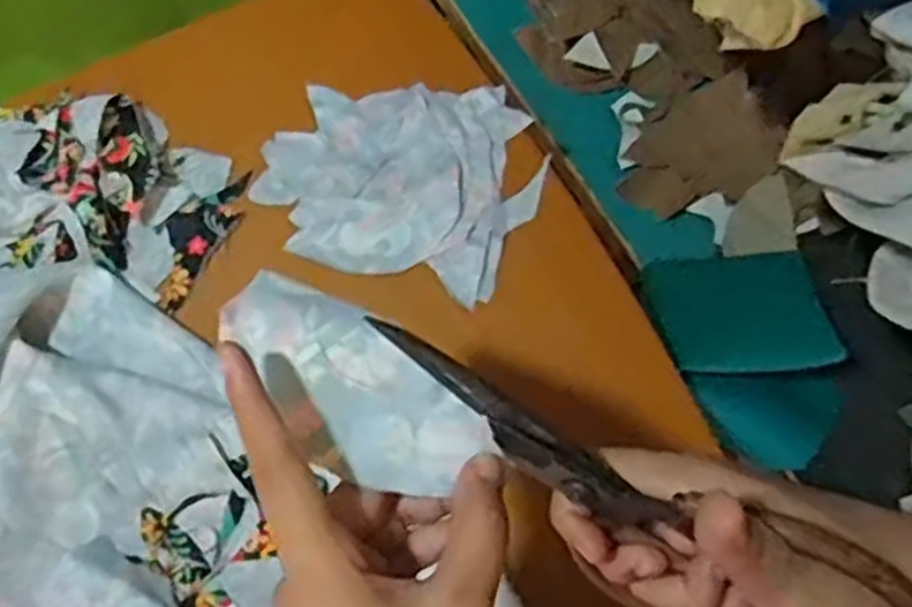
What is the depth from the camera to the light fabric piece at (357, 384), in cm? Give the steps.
Edge pixels: (235, 294), (452, 488)
True size across the line of sight: about 9.9 cm
Size in pixels = sqrt((452 - 235)^2 + (488 - 294)^2) = 291 px
Focal length: about 880 px
Depth = focal length * true size / size in pixels = 880 * 9.9 / 291 = 29.9 cm
